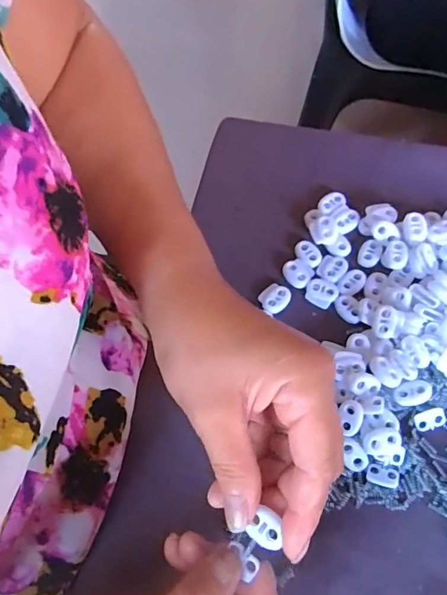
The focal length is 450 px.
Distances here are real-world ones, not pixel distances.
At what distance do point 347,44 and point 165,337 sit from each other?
72.4cm

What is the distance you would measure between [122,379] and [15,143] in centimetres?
15.5

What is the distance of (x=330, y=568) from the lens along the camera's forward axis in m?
0.25

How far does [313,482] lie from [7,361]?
5.27 inches

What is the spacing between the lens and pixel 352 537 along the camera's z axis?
0.26 m

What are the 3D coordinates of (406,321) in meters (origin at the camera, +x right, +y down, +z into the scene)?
(0.121, 0.017, 0.302)

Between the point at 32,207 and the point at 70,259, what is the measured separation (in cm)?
2.5

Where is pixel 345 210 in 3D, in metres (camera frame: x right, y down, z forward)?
(0.091, -0.063, 0.358)

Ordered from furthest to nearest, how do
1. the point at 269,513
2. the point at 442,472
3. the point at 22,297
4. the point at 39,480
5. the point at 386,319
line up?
the point at 386,319 → the point at 442,472 → the point at 39,480 → the point at 269,513 → the point at 22,297

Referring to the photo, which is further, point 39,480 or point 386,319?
point 386,319

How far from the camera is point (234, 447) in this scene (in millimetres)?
191

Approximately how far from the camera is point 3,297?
168mm

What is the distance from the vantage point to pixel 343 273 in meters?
0.33

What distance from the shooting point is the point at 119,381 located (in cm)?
27.8

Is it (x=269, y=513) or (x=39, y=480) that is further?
(x=39, y=480)

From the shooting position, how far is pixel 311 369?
0.19 m

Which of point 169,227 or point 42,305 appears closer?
point 42,305

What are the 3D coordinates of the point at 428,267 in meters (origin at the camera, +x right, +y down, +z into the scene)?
(0.142, -0.018, 0.324)

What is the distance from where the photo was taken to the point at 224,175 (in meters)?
0.38

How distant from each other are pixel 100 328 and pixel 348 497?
0.19m

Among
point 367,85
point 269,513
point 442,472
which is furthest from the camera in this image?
point 367,85

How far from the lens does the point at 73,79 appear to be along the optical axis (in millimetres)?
283

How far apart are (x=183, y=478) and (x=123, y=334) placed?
100 millimetres
